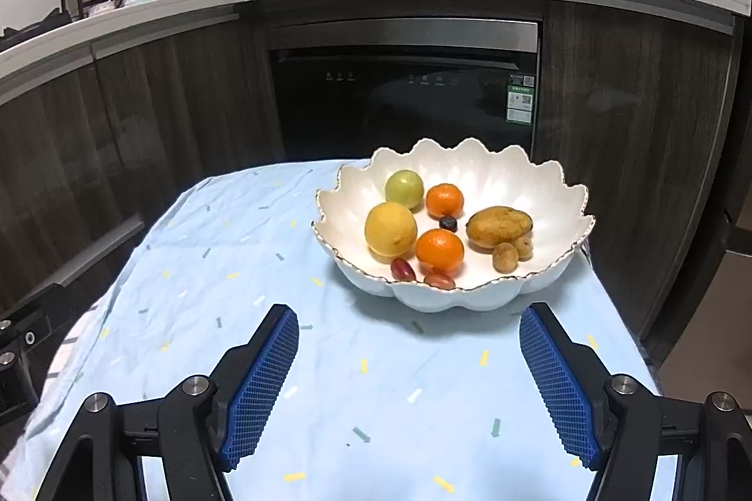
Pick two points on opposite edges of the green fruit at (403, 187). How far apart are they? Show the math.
Actual span: about 4.9 cm
Opposite edges: (386, 180), (423, 196)
Span in the image = sqrt((423 - 386)^2 + (196 - 180)^2) = 40 px
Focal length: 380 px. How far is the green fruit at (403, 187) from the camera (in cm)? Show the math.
Distance = focal length * actual span / span in the image = 380 * 4.9 / 40 = 46.6 cm
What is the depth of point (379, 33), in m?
0.642
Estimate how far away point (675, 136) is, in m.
0.493
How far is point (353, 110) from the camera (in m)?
0.759
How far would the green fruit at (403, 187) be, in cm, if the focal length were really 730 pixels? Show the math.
Distance = focal length * actual span / span in the image = 730 * 4.9 / 40 = 89.4 cm
